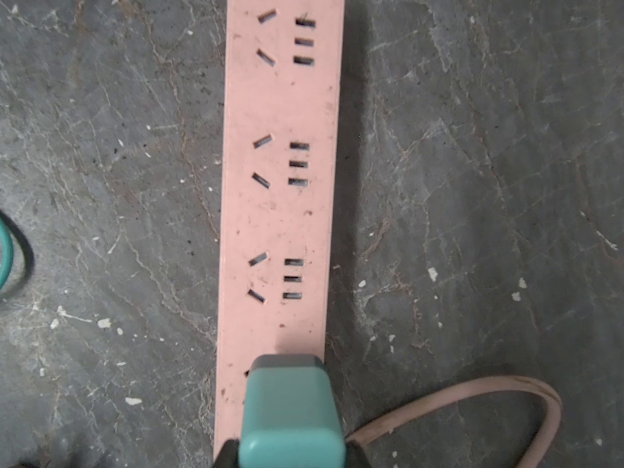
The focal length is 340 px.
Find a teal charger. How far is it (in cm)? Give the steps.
Position in the image: (292, 441)
Endpoints: (239, 460), (344, 460)
Span in the image = 344 - 239 = 105 px
Actual span ~ 2.3 cm
Distance from the camera = focal length * actual span / span in the image = 340 * 2.3 / 105 = 7.4 cm
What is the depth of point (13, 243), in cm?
14.5
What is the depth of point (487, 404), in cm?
19.0
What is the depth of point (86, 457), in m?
0.159
